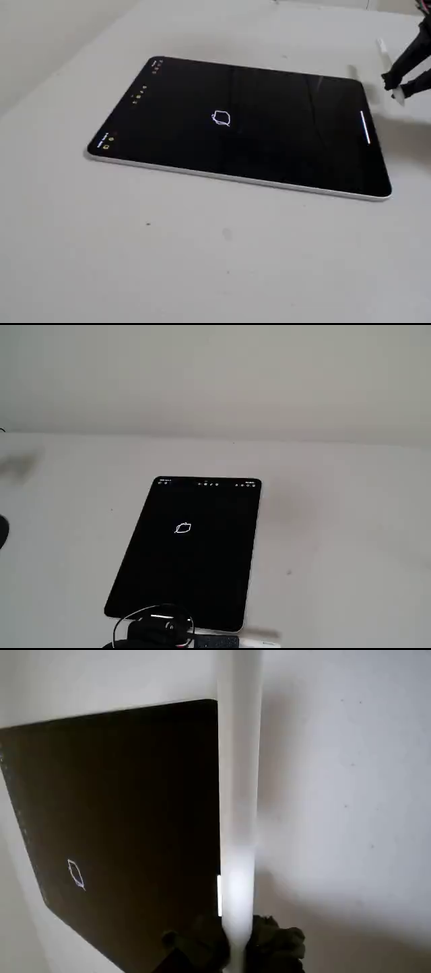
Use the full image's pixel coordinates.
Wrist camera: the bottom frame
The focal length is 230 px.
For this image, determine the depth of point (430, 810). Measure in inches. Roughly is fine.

4

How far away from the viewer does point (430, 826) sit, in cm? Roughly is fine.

10

